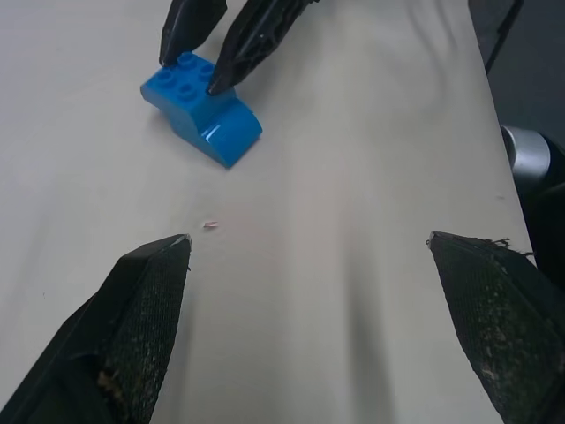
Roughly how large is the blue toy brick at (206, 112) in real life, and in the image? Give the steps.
Actual span ≈ 5.8 cm
Edge pixels: (166, 68), (243, 153)
Apparent span = √((243 − 166)² + (153 − 68)²) = 115 px
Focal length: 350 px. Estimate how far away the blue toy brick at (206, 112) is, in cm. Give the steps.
Distance = focal length × actual span ÷ apparent span = 350 × 5.8 ÷ 115 = 17.7 cm
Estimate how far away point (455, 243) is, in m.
0.089
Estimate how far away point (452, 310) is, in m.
0.090
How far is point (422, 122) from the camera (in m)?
0.212
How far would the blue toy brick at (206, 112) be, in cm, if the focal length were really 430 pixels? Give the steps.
Distance = focal length × actual span ÷ apparent span = 430 × 5.8 ÷ 115 = 21.7 cm
